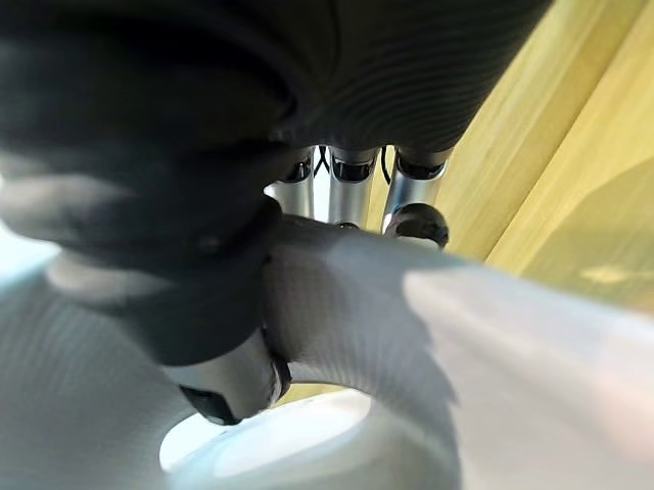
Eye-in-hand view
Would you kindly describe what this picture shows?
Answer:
A black robotic hand with silver finger segments is seen up close around a pale, curved object with an opening, with a yellowish wood-like surface behind it.
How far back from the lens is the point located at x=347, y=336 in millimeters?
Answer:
76
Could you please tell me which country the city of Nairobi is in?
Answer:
Nairobi is in Kenya.
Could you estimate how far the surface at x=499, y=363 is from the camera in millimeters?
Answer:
61
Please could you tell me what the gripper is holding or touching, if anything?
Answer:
It appears to be holding a smooth, light grey, curved object with an opening in it.
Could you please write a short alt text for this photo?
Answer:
Close-up of a dark robotic hand with metallic fingers against a smooth, pale grey object.
